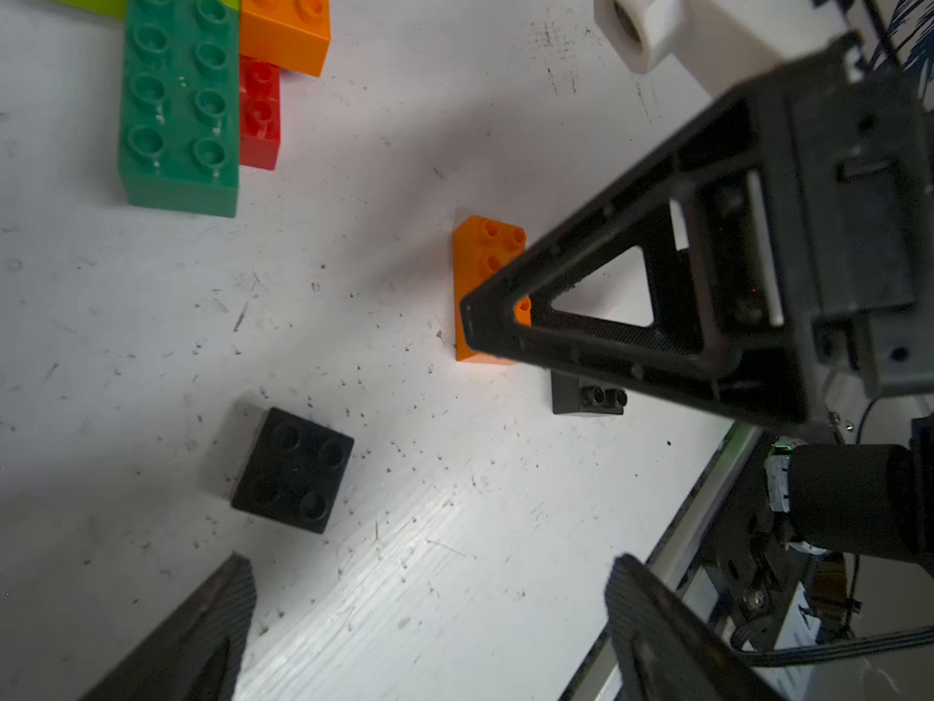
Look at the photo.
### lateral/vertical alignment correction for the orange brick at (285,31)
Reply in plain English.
Before approaching the orange brick at (285,31), the arm must first move 5.3 centimetres left and 11.4 centimetres up.

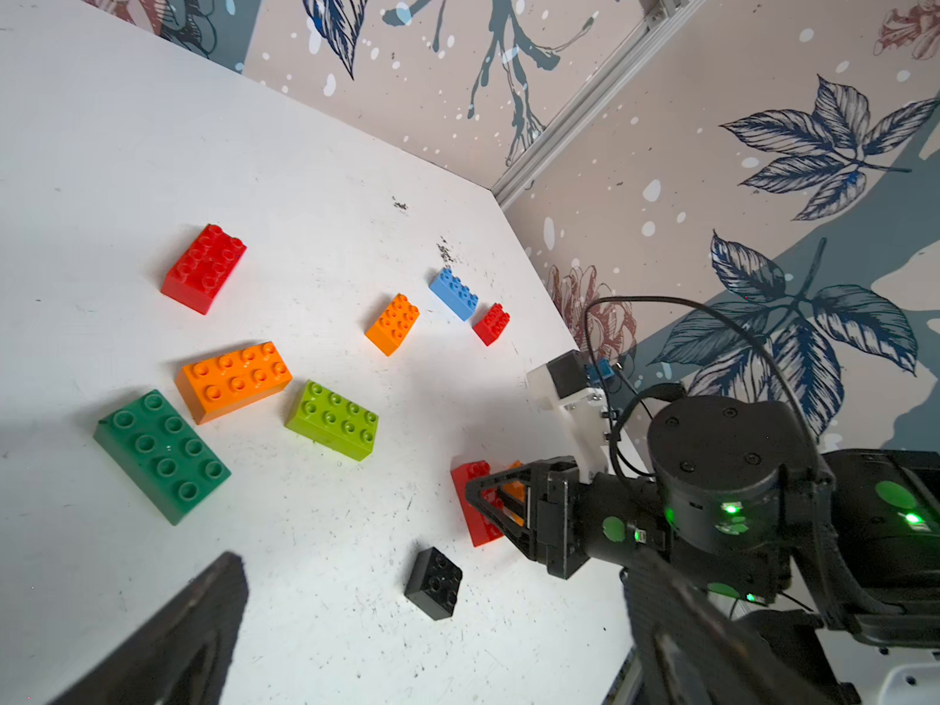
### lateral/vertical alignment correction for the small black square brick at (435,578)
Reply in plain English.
Before approaching the small black square brick at (435,578), the arm must first move 0.0 centimetres right and 17.6 centimetres down.

